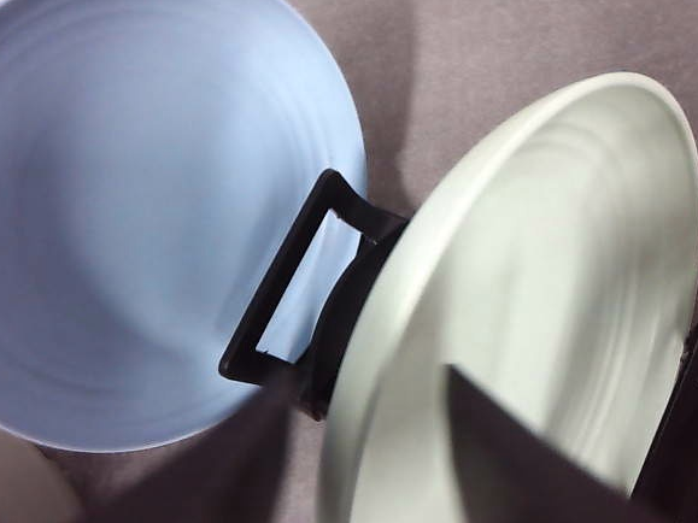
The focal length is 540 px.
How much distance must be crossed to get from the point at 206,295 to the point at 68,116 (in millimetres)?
103

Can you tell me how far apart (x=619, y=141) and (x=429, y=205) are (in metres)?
0.09

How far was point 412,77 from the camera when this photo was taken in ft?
1.12

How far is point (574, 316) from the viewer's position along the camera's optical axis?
0.655 feet

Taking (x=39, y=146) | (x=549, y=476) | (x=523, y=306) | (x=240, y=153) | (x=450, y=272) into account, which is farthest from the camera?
(x=240, y=153)

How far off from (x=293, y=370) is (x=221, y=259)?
0.07 m

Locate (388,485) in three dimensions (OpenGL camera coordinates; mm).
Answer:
(10, -57, -140)

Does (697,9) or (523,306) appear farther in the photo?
(697,9)

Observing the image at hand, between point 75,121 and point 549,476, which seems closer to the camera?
point 549,476

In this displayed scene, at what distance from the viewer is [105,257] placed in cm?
23.7

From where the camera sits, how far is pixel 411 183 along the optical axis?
0.32 metres

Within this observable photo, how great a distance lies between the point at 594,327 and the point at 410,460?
0.10 meters

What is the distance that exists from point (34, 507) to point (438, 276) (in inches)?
10.65

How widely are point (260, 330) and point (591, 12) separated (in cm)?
26.5

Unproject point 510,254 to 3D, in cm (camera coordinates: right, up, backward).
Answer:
(4.9, 0.2, -16.3)

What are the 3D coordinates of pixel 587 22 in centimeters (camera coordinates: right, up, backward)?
(14.1, 14.1, -31.7)

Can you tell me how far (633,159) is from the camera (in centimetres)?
17.6

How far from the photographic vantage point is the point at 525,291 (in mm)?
175

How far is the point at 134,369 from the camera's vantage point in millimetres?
254

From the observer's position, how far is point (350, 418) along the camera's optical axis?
0.329ft

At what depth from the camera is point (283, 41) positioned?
24.5 cm

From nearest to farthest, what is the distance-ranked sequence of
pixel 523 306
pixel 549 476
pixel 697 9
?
pixel 549 476 < pixel 523 306 < pixel 697 9

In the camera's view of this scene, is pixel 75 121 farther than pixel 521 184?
Yes
